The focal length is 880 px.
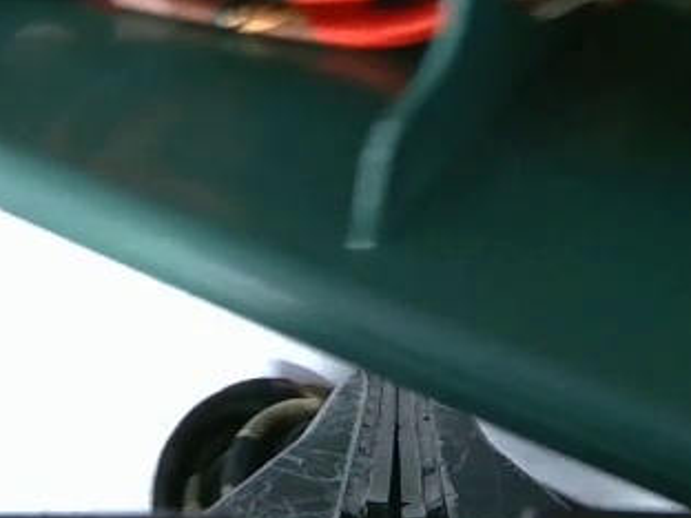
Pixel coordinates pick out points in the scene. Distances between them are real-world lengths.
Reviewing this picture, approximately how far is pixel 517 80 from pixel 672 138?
0.053ft

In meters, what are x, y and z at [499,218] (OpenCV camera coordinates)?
(0.012, -0.003, 0.067)

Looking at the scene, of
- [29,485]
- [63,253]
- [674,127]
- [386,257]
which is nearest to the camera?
[386,257]

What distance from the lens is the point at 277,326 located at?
6.2cm

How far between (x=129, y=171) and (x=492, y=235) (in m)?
0.028

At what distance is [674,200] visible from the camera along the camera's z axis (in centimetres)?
7.3

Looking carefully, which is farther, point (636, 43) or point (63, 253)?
point (63, 253)

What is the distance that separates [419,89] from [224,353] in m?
0.141

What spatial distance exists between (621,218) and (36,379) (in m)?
0.197

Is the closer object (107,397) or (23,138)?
(23,138)

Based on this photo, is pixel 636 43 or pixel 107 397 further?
pixel 107 397

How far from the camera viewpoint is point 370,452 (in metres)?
0.095

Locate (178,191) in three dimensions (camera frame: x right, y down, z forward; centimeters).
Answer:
(-1.2, -0.5, 6.6)

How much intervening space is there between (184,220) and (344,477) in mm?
36

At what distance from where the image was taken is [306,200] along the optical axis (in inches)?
2.62

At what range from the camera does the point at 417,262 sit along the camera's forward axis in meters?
0.062

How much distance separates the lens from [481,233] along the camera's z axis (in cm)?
6.5

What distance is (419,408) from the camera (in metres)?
0.110

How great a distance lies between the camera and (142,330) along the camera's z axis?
8.04 inches

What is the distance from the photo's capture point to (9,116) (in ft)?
0.235

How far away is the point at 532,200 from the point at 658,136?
0.85 inches

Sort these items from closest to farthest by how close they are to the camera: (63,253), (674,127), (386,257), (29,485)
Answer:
(386,257), (674,127), (63,253), (29,485)

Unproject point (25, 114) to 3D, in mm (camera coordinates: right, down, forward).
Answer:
(-26, -12, 72)
